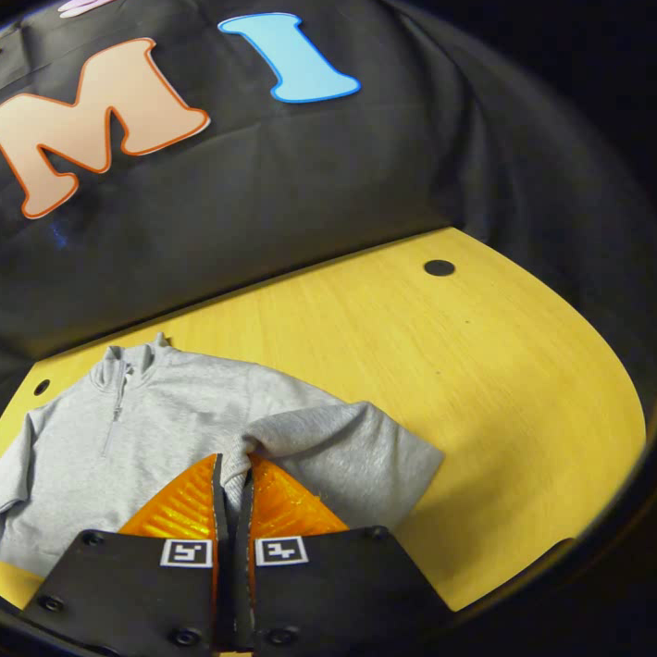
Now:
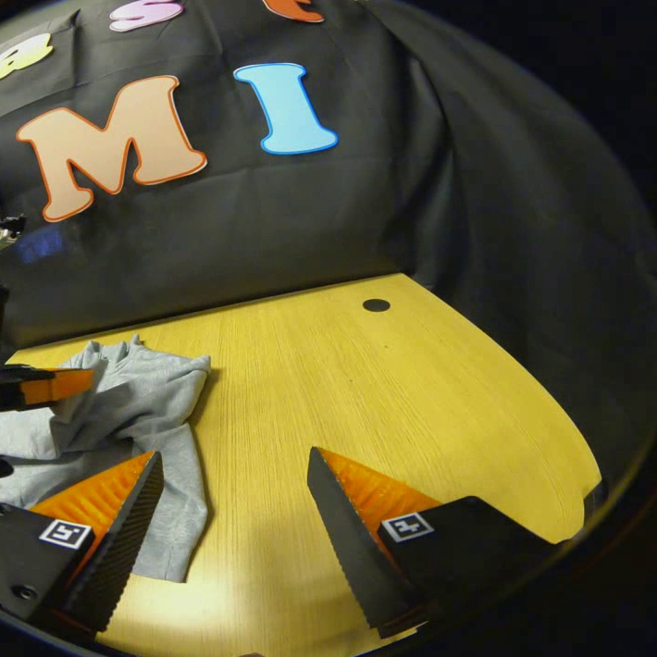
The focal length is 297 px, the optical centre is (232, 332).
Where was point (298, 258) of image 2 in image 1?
[338, 219]
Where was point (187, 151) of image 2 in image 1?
[182, 110]
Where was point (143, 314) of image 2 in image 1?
[164, 305]
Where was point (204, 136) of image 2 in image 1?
[199, 92]
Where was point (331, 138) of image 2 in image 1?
[352, 83]
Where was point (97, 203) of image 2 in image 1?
[84, 186]
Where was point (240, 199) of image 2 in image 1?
[257, 156]
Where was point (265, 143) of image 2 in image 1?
[276, 93]
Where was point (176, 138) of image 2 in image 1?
[165, 98]
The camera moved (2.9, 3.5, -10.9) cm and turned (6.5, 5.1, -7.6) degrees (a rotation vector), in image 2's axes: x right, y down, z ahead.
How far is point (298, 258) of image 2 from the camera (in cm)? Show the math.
Match in image 1: (338, 219)
Lens distortion: too large to triangulate
Estimated depth ≈ 64.6 cm
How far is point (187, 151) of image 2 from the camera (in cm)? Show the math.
Match in image 1: (182, 110)
Lens distortion: too large to triangulate
Estimated depth ≈ 51.0 cm
